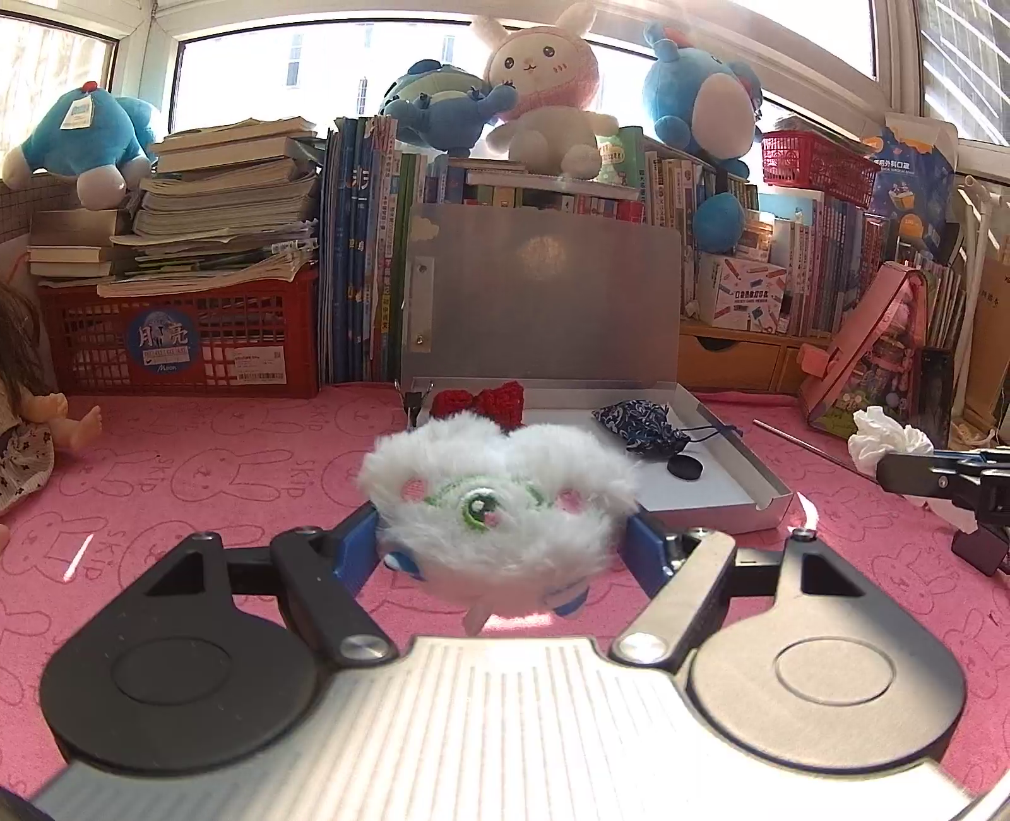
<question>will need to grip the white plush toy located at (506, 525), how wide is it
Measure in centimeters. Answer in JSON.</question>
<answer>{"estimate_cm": 7.3}</answer>
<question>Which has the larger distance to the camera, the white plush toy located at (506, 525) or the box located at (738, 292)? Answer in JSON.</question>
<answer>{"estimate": "box"}</answer>
